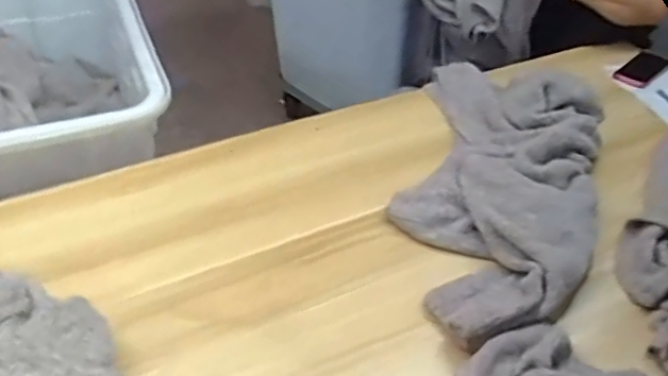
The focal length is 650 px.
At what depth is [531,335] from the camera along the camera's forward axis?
0.874 meters

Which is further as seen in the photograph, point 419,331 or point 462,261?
point 462,261

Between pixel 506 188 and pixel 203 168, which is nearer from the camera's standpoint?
pixel 506 188

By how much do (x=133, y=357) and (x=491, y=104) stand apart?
81.6 centimetres

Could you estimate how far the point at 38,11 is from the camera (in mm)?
1652

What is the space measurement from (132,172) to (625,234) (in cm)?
84.9

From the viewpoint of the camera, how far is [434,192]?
1.102 metres

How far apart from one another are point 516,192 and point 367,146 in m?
0.345

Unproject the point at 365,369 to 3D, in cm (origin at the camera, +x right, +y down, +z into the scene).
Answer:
(4.2, 24.4, 87.7)

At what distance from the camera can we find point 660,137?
4.286ft

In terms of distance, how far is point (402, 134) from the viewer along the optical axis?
52.08 inches

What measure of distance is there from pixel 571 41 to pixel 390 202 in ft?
2.777

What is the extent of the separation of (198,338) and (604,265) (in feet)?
2.072

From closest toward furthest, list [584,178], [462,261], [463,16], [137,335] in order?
[137,335], [462,261], [584,178], [463,16]

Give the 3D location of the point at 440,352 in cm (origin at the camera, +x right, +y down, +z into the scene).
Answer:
(14.7, 22.6, 89.7)

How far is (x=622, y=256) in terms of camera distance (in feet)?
3.363

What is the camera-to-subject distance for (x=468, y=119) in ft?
4.181

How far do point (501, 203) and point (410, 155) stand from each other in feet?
0.976

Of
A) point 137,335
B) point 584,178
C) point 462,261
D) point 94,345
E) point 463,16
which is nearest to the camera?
point 94,345

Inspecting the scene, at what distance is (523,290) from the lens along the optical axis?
902 millimetres

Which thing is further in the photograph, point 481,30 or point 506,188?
point 481,30

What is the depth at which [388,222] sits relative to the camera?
1.084 m

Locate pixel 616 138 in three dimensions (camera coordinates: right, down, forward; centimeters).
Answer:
(55.8, -9.8, 128.9)
